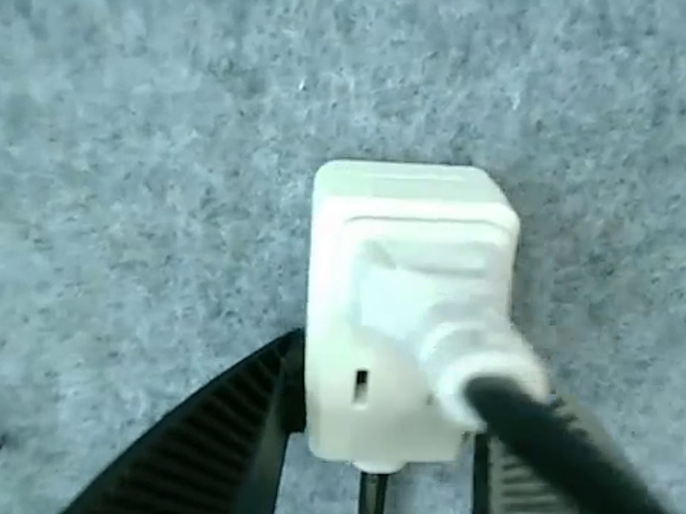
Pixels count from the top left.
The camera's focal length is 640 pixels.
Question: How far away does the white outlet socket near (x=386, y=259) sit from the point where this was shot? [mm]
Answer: 92

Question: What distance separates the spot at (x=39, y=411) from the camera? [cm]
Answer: 11.5

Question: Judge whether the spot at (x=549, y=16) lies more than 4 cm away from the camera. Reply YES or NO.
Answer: YES

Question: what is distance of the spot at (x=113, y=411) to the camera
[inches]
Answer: 4.6

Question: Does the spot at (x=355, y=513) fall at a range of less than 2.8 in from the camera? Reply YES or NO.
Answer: NO

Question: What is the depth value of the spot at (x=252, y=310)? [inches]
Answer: 4.5

